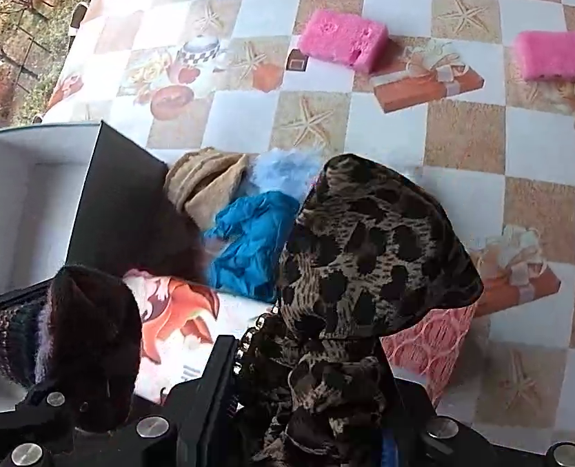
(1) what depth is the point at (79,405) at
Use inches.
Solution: About 5.3 inches
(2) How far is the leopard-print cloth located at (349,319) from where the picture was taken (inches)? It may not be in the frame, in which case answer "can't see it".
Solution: About 3.5 inches
